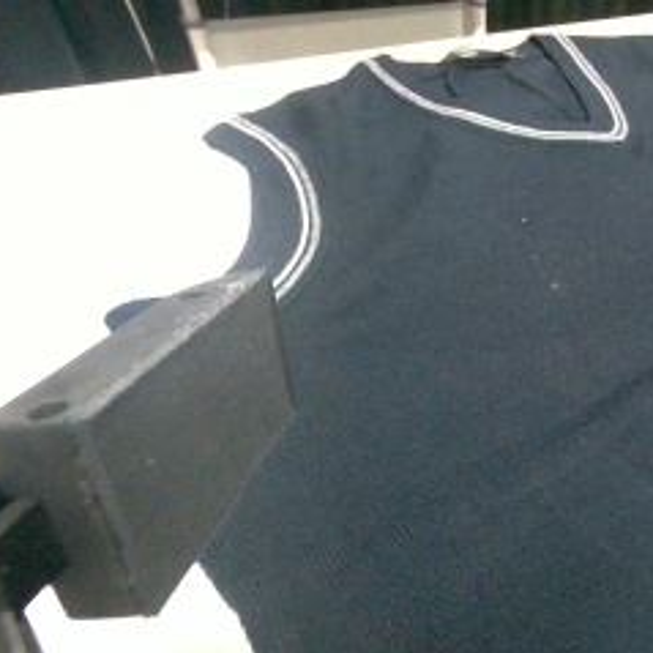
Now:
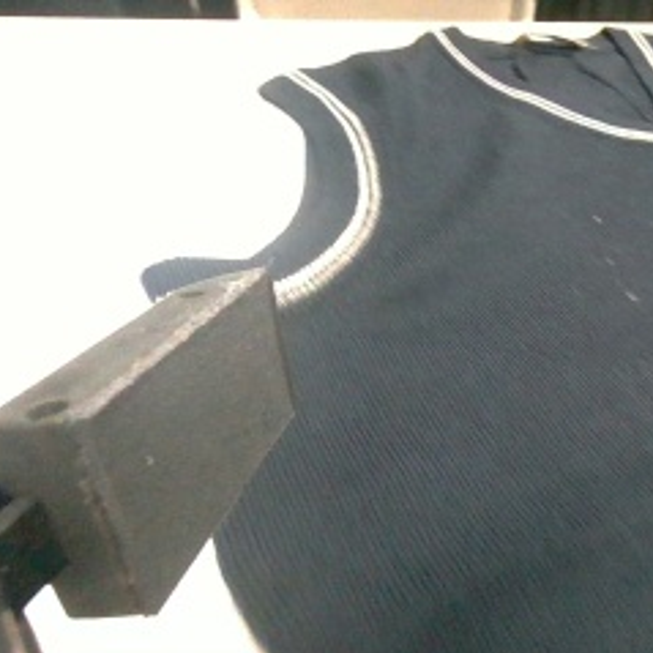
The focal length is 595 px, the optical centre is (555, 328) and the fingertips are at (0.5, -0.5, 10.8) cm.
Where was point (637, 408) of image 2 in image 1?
[555, 382]
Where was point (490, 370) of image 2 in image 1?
[422, 365]
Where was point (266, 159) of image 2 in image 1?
[213, 203]
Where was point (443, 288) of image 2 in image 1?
[380, 299]
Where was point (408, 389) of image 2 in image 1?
[350, 390]
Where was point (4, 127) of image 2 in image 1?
out of view
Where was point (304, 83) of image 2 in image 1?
[244, 127]
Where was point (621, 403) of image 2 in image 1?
[540, 379]
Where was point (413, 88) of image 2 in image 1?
[348, 119]
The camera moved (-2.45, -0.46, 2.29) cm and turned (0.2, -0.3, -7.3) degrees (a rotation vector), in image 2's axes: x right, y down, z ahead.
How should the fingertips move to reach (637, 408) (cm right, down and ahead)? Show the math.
Same point in image 1: (555, 382)
Lens distortion: small
Without the rotation = (555, 382) rotated by (-0.2, 0.3, 7.3) degrees = (551, 384)
Parallax in x = 551 - 637 = -86 px
Pixels from centre = 551 - 555 = -4 px
Depth = (focal length × move right - pixels from centre × move ahead) / parallax = (595 × (-2.45) - (-4) × 2.29) / (-86) = (-1457.75 - (-9.16)) / (-86) = -1448.59 / (-86) = 16.8 cm
Right of the camera = (x - centre x) × depth / focal length = (637 - 555) × 16.8 / 595 = 2.3 cm
Down from the camera = (y - centre y) × depth / focal length = (408 - 328) × 16.8 / 595 = 2.3 cm
Offset = (right, down, depth) - fingertips = (2.3, 2.3, 16.8) - (0.5, -0.5, 10.8) = (1.8, 2.8, 6.0) cm
Between the fingers? no
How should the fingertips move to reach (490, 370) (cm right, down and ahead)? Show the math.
Same point in image 1: (422, 365)
Lens distortion: small
Without the rotation = (422, 365) rotated by (-0.2, 0.3, 7.3) degrees = (421, 350)
Parallax in x = 421 - 490 = -69 px
Pixels from centre = 421 - 555 = -134 px
Depth = (focal length × move right - pixels from centre × move ahead) / parallax = (595 × (-2.45) - (-134) × 2.29) / (-69) = (-1457.75 - (-306.86)) / (-69) = -1150.89 / (-69) = 16.7 cm
Right of the camera = (x - centre x) × depth / focal length = (490 - 555) × 16.7 / 595 = -1.8 cm
Down from the camera = (y - centre y) × depth / focal length = (370 - 328) × 16.7 / 595 = 1.2 cm
Offset = (right, down, depth) - fingertips = (-1.8, 1.2, 16.7) - (0.5, -0.5, 10.8) = (-2.3, 1.7, 5.9) cm
Between the fingers? no
